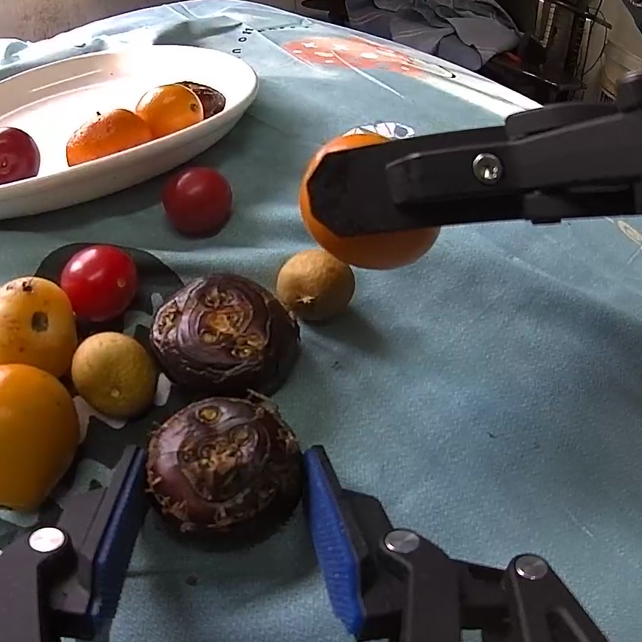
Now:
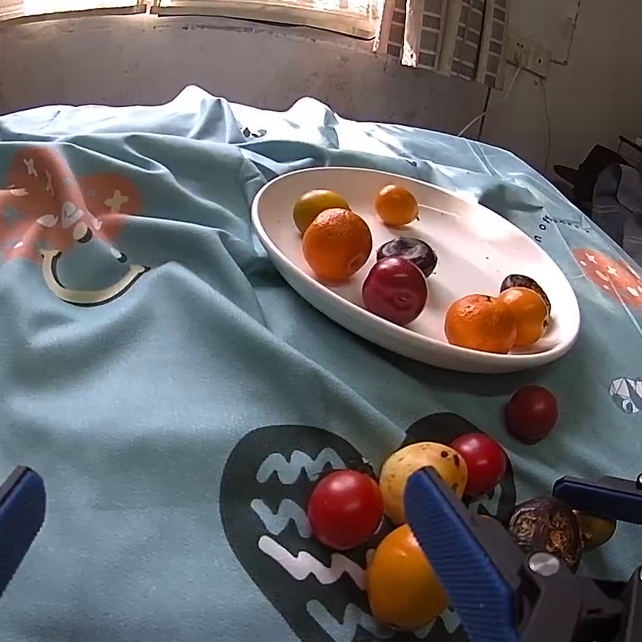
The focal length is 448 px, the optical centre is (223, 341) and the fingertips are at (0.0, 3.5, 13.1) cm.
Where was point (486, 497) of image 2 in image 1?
[142, 314]
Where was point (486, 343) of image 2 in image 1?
[97, 155]
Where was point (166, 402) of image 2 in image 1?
out of view
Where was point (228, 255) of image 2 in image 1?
out of view
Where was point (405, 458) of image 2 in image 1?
out of view
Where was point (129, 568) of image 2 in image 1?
out of view
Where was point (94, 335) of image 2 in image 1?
out of view
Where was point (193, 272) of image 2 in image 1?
out of view
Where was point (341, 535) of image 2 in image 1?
out of view
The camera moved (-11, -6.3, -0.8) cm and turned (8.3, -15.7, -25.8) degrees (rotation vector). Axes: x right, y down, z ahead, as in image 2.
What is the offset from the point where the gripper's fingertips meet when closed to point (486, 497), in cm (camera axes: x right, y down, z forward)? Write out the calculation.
Same point in image 1: (142, 314)
Lens distortion: too large to triangulate
Depth ≈ 18.0 cm
Right of the camera ≈ 12.8 cm
Down from the camera ≈ 7.5 cm
Offset = (right, down, depth) - fingertips = (12.8, 7.5, 18.0) - (0.0, 3.5, 13.1) = (12.8, 4.0, 4.9) cm
Between the fingers? no
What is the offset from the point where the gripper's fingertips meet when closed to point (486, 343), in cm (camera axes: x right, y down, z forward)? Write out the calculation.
Same point in image 1: (97, 155)
Lens distortion: too large to triangulate
Depth ≈ 21.5 cm
Right of the camera ≈ 14.4 cm
Down from the camera ≈ 0.1 cm
Offset = (right, down, depth) - fingertips = (14.4, 0.1, 21.5) - (0.0, 3.5, 13.1) = (14.4, -3.4, 8.4) cm
Between the fingers? no
